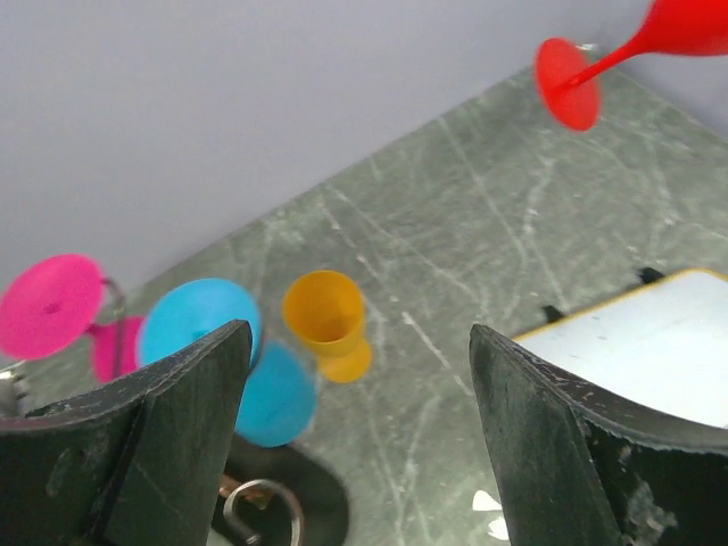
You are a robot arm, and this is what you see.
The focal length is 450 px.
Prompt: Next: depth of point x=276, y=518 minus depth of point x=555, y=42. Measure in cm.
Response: 16.8

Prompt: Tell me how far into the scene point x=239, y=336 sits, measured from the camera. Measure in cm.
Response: 14.4

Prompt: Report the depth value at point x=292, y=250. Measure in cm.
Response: 69.2

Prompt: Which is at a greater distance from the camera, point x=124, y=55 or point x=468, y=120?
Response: point x=468, y=120

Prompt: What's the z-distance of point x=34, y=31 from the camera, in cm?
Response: 38.9

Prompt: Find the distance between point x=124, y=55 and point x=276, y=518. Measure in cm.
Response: 52.0

